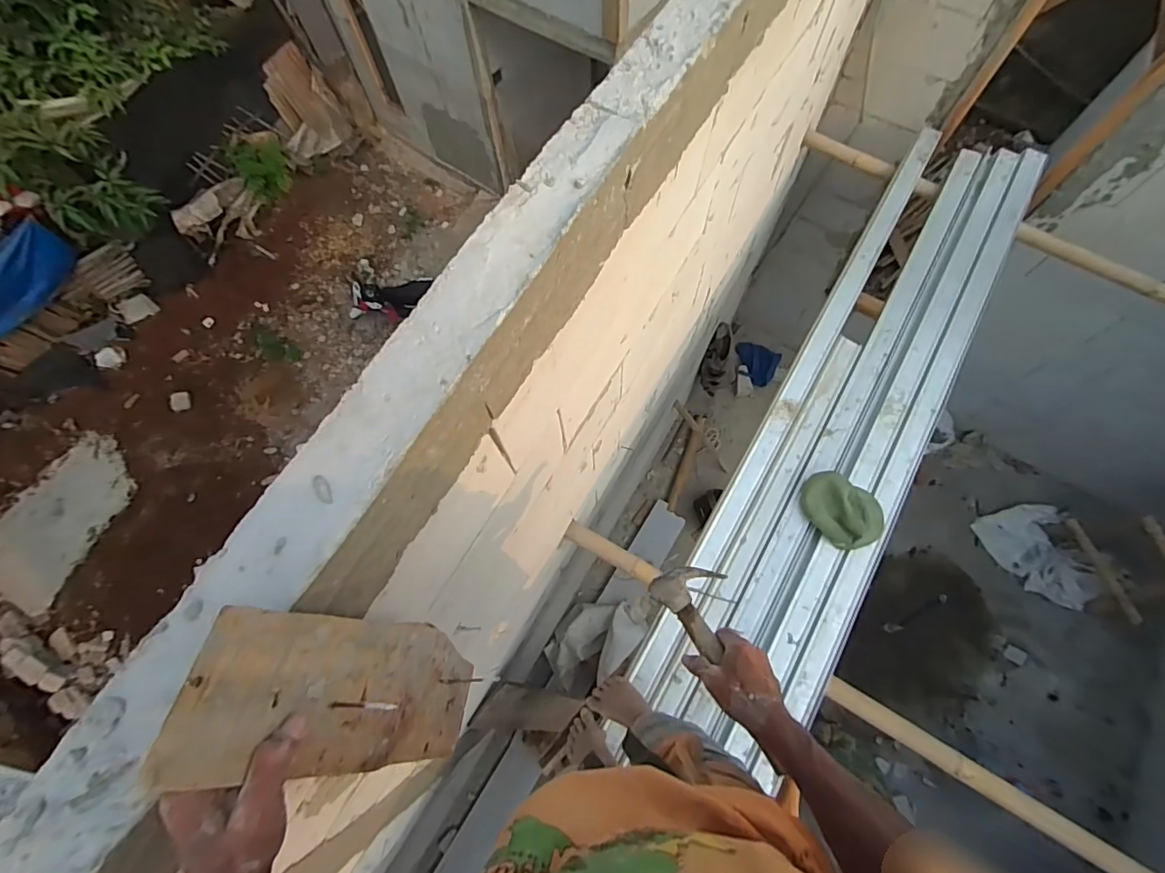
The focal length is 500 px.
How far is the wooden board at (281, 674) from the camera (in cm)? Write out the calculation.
Edge pixels: (172, 703), (473, 676)
True size: about 27.1 cm
Size in pixels = sqrt((473 - 172)^2 + (703 - 676)^2) = 302 px
Distance from the camera = focal length * true size / size in pixels = 500 * 27.1 / 302 = 44.9 cm
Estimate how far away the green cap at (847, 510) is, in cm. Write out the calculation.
Edge pixels: (811, 475), (872, 543)
True size: about 26.0 cm
Size in pixels = sqrt((872 - 811)^2 + (543 - 475)^2) = 91 px
Distance from the camera = focal length * true size / size in pixels = 500 * 26.0 / 91 = 142.9 cm
